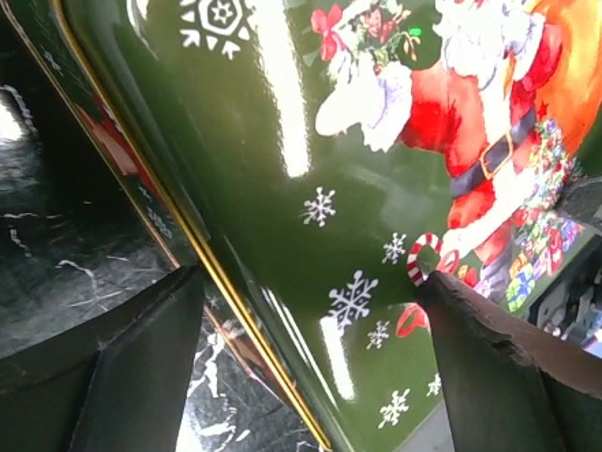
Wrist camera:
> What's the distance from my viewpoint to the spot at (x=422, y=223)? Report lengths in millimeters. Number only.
139
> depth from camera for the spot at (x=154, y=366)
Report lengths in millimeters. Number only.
110
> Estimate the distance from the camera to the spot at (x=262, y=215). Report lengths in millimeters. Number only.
105
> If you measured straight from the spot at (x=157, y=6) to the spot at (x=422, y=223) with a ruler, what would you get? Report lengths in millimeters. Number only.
86
